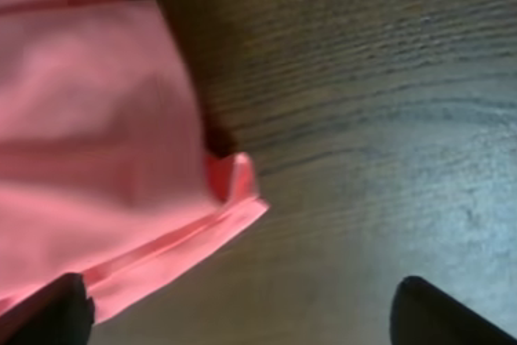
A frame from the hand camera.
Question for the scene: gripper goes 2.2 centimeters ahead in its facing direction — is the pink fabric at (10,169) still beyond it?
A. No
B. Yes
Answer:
B
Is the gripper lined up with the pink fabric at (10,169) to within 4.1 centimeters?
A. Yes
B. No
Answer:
B
